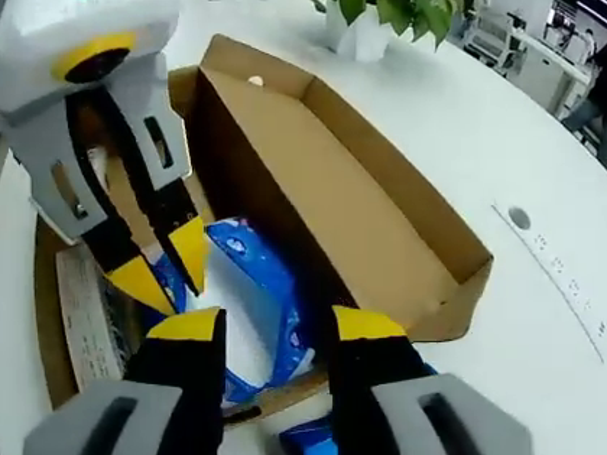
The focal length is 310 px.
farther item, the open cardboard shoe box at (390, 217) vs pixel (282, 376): The open cardboard shoe box at (390, 217)
